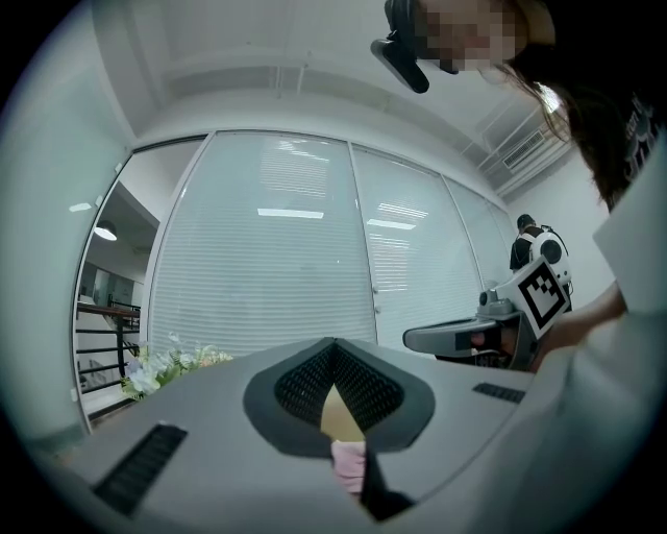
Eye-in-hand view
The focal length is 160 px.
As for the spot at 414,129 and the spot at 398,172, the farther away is the spot at 414,129.
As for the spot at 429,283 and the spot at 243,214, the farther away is the spot at 429,283.
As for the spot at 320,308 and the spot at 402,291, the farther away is the spot at 402,291.
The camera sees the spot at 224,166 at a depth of 77.9 cm.
